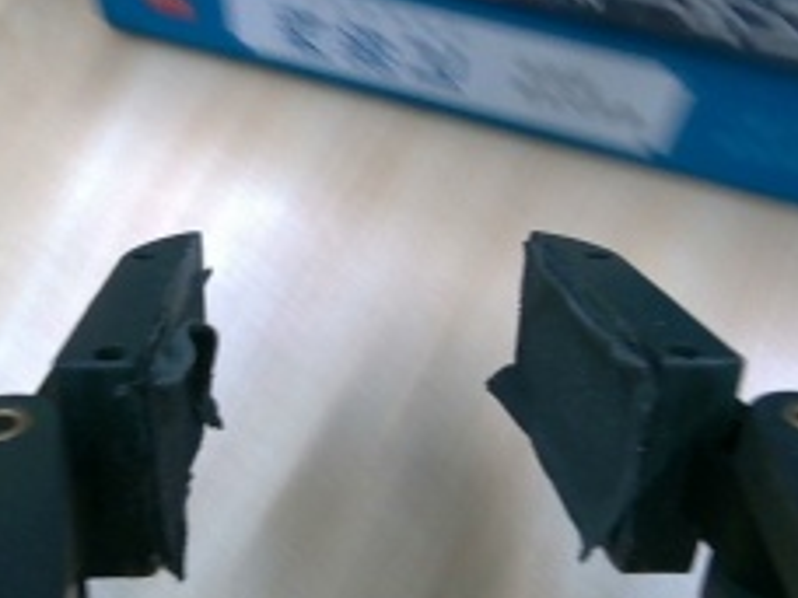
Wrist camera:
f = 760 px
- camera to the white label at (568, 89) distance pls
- 5.1 inches.
